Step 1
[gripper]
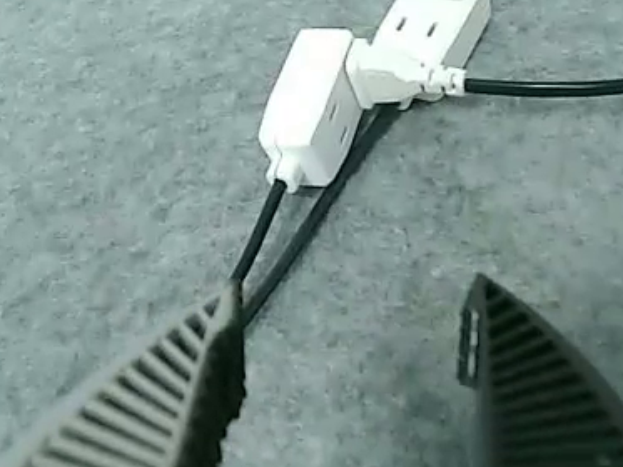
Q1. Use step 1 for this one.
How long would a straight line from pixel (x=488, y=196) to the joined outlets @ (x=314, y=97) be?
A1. 63 mm

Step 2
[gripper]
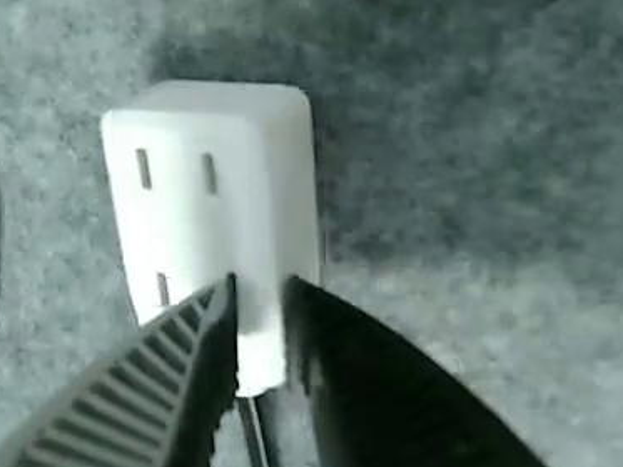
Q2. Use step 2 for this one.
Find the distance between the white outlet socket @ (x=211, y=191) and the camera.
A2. 140 mm

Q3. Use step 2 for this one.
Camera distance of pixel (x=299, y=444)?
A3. 178 mm

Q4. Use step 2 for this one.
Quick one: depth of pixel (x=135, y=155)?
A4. 142 mm

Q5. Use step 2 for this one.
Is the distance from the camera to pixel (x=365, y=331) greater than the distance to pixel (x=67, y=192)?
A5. no

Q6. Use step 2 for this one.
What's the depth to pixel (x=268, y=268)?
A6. 142 mm

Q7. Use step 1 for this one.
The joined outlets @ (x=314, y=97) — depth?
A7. 238 mm

